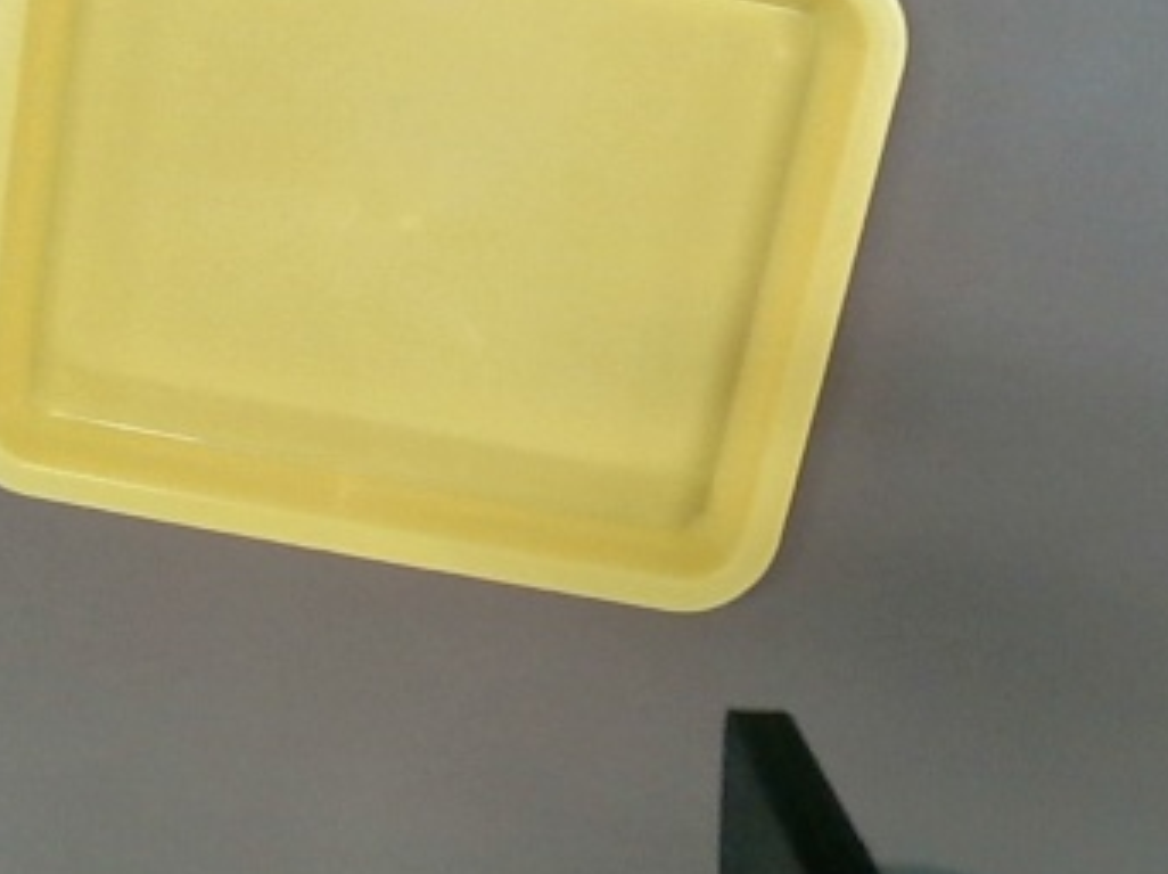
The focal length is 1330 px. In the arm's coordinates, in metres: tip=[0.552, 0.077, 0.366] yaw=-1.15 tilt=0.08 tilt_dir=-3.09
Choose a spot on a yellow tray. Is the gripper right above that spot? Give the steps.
Yellow tray: at (414, 206)
Where the gripper would land: (425, 235)
Offset right in the picture ≈ -0.004 m
Offset up in the picture ≈ 0.011 m
Picture right, in the arm's axes = (cos(yaw), sin(yaw)) = (cos(-1.15), sin(-1.15)) = (0.408, -0.913)
Picture up, in the arm's axes = (-sin(yaw), cos(yaw)) = (0.913, 0.408)
Move = offset right × picture right + offset up × picture up = -0.004 × (0.408, -0.913) + 0.011 × (0.913, 0.408) = (0.008, 0.008) m
New position = tip + move = (0.552, 0.077) + (0.008, 0.008) = (0.560, 0.085) m
Distance to move = √(0.008² + 0.008²) = 0.011 m
Lined up (within 0.02 m)? 0.011 < 0.02, so yes
